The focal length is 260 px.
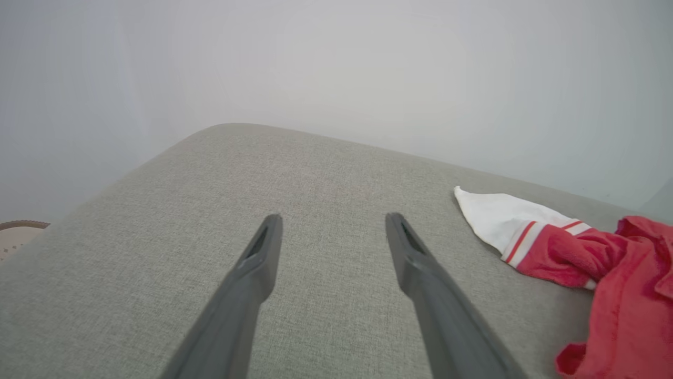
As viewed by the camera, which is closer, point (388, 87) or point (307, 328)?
point (307, 328)

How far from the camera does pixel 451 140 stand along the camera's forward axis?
0.59 m

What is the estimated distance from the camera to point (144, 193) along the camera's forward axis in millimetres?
291

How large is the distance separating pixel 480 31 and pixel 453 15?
62 millimetres

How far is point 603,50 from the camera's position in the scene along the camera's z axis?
0.46 meters

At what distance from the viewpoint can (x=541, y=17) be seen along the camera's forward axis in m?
0.45

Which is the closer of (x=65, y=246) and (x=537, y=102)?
(x=65, y=246)

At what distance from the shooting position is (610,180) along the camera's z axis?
59.7 cm

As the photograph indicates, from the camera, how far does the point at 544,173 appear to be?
1.986ft

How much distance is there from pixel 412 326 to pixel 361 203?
5.36 inches

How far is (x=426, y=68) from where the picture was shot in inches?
20.22

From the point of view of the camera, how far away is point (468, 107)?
54.5cm

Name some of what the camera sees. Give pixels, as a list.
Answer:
- shirt (626, 273)

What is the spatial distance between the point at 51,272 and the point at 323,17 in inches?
20.79

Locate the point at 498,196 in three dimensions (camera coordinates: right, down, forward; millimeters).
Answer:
(207, 18, 324)

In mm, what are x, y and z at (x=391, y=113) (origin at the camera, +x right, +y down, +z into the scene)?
(125, -151, 569)

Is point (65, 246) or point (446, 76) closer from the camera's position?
point (65, 246)

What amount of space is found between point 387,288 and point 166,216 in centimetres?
23.0
